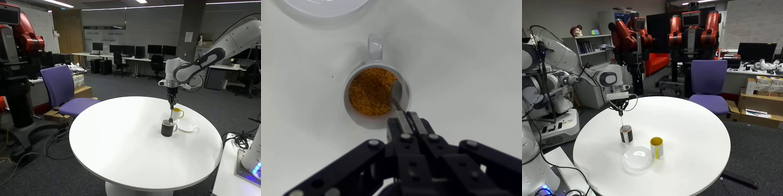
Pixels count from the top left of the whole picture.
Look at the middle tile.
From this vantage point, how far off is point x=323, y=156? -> Roughly 39.7 centimeters.
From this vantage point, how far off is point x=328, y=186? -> Roughly 8.6 centimeters.
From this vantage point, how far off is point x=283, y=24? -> Roughly 33.9 centimeters.
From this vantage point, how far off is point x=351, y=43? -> Roughly 36.0 centimeters.
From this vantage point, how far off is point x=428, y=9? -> Roughly 36.6 centimeters.
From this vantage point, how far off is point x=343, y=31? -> Roughly 35.4 centimeters.
